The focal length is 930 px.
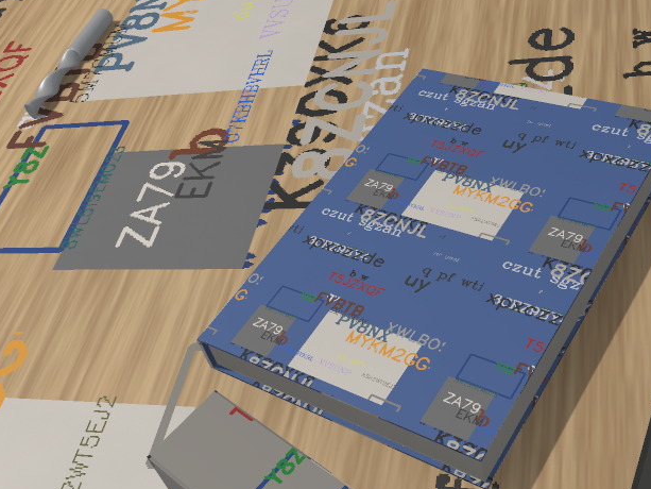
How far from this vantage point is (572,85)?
437 millimetres

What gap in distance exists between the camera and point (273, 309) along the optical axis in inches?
14.00

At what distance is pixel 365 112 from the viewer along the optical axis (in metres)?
0.459

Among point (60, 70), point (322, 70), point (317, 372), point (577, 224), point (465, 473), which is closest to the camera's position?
point (465, 473)

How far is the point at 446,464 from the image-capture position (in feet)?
1.025

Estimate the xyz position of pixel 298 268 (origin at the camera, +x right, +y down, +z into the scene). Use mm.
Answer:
(-10, 9, 368)

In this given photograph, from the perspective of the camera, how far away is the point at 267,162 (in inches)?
17.68

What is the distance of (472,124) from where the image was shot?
40.5 centimetres

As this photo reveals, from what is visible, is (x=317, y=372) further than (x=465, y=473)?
Yes

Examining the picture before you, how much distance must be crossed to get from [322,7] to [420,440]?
30.3 cm

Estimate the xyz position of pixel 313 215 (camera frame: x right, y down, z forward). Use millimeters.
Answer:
(-5, -12, 388)

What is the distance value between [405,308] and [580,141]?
0.107m

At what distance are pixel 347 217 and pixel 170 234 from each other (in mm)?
93

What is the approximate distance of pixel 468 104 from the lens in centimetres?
41.5

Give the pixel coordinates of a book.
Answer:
(447, 266)

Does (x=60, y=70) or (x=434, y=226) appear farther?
(x=60, y=70)

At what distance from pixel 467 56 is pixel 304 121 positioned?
0.088 meters

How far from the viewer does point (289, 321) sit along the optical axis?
35.0cm
